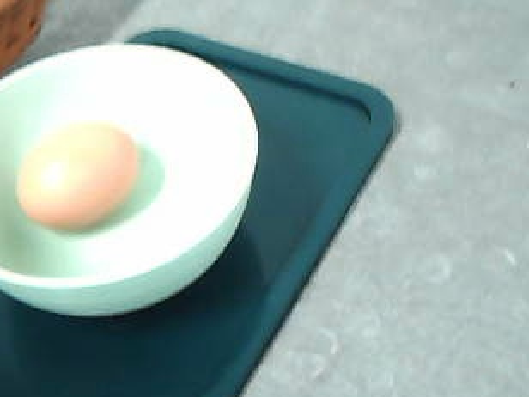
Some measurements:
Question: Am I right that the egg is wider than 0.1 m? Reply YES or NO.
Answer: NO

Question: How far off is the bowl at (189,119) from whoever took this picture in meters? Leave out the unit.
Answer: 0.350

